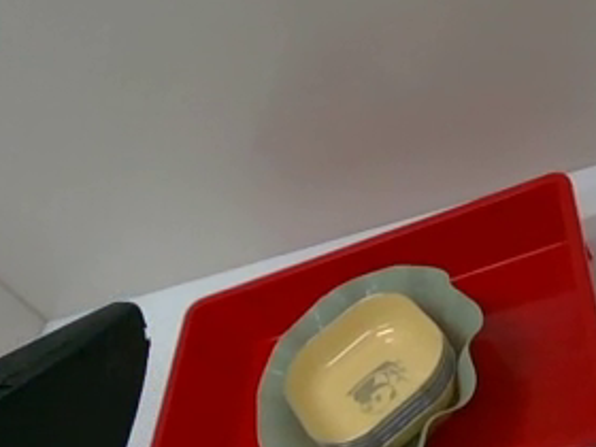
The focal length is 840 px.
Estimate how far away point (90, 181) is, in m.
0.966
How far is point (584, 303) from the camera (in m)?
0.662
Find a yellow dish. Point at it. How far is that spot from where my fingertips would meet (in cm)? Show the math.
Where the fingertips would meet: at (379, 323), depth ≈ 14.9 cm
Yellow dish: at (373, 375), depth ≈ 76.8 cm
Forward = object depth − fingertip depth = 76.8 − 14.9 = 61.9 cm
Right of the fingertips ≈ -3.0 cm
Down from the fingertips ≈ 12.8 cm
Straight-line distance = √(forward² + right² + down²) = √(61.9² + (-3.0)² + 12.8²) = 63.3 cm
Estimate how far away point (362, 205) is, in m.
0.955
